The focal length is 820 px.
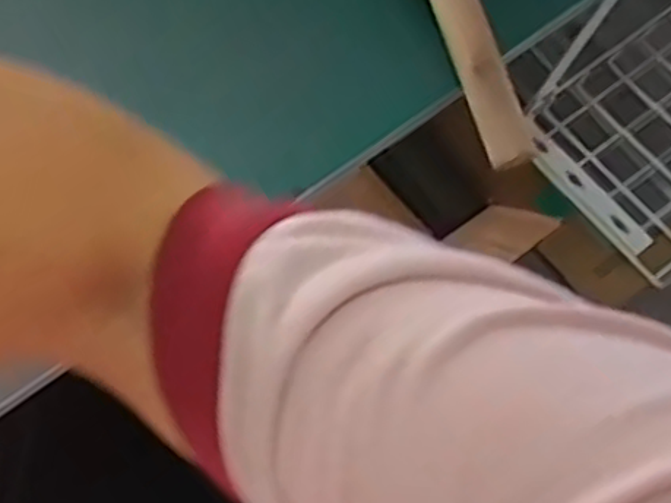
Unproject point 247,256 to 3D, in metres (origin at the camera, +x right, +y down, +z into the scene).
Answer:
(-0.021, 0.001, 0.184)

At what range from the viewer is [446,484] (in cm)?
15.9

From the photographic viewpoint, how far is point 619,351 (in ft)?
0.59

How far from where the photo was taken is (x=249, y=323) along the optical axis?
175 millimetres

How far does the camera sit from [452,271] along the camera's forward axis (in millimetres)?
192

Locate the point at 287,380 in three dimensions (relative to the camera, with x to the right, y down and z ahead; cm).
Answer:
(-1.1, 2.7, 17.2)

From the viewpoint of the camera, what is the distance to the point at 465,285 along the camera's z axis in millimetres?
189

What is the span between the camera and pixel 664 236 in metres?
0.76

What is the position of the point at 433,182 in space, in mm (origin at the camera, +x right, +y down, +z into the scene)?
(121, -91, 1158)

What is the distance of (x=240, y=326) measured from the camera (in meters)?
0.18

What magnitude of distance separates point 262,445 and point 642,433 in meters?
0.07

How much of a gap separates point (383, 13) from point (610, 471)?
1.586ft

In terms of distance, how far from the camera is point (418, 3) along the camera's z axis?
22.74 inches

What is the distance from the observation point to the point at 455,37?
557mm
